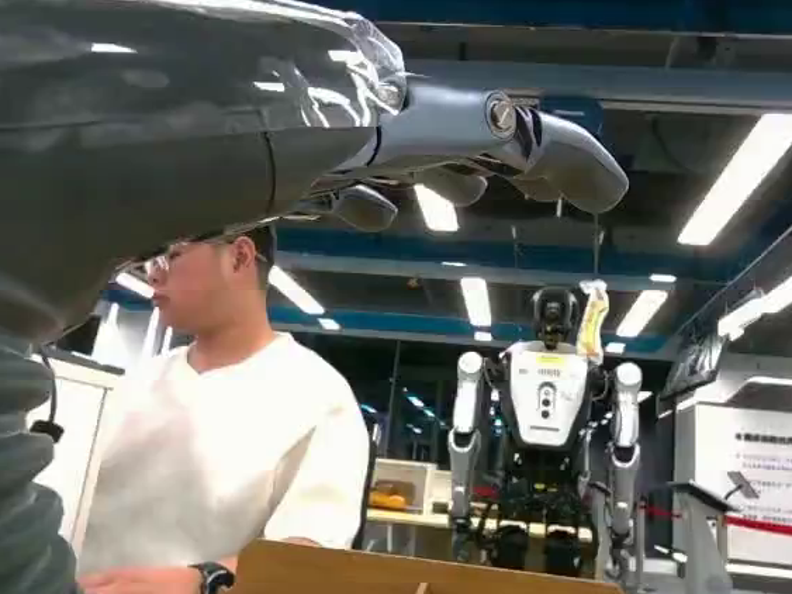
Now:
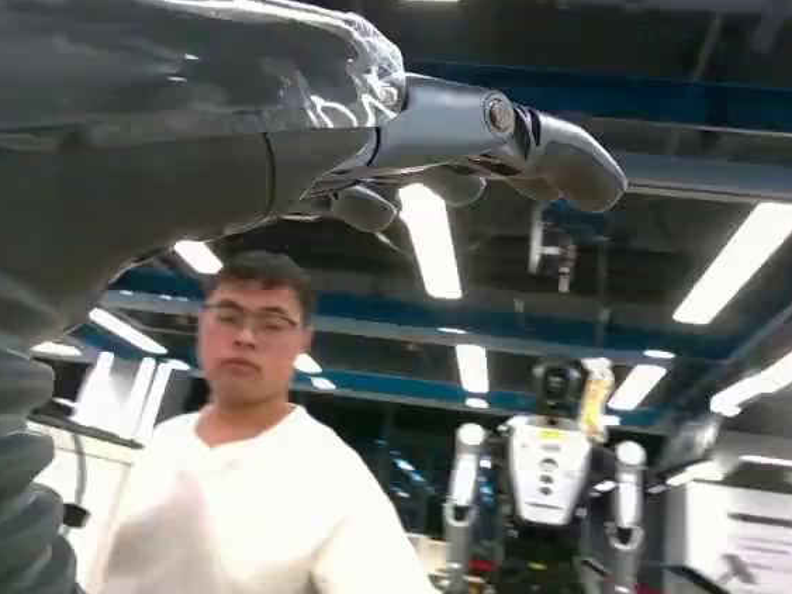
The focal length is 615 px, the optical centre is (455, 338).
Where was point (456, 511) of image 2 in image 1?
[458, 437]
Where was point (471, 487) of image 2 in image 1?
[473, 414]
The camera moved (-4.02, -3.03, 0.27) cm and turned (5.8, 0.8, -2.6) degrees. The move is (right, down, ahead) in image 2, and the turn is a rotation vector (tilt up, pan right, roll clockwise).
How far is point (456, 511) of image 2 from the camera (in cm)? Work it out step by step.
In image 1: (458, 437)
Lens distortion: small
Corrected for the turn = (458, 437) rotated by (-5.8, -0.8, 2.6) degrees = (443, 502)
Disparity in x = 443 - 456 = -13 px
Pixels from centre = 443 - 455 = -12 px
Depth = (focal length × move right - pixels from centre × move ahead) / disparity = (615 × (-4.02) - (-12) × 0.27) / (-13) = (-2472.3 - (-3.24)) / (-13) = -2469.06 / (-13) = 189.9 cm
